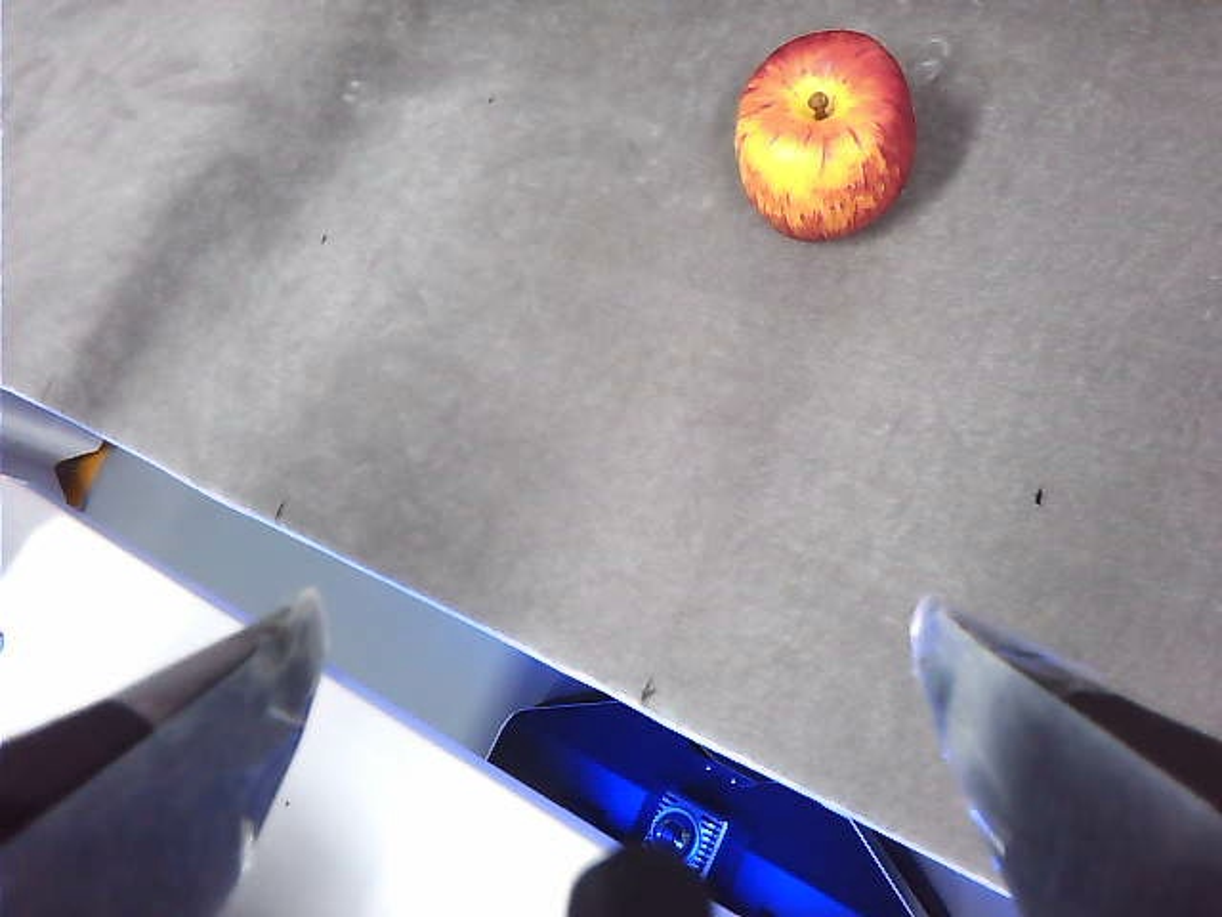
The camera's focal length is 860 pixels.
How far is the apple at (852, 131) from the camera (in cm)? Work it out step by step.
Real span: about 6.6 cm
Opposite edges: (736, 150), (915, 121)
Span in pixels = sqrt((915 - 736)^2 + (150 - 121)^2) = 181 px
Depth = focal length * real span / span in pixels = 860 * 6.6 / 181 = 31.4 cm
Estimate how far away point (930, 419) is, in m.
0.330
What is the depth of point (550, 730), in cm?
101.6
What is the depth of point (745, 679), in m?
0.327
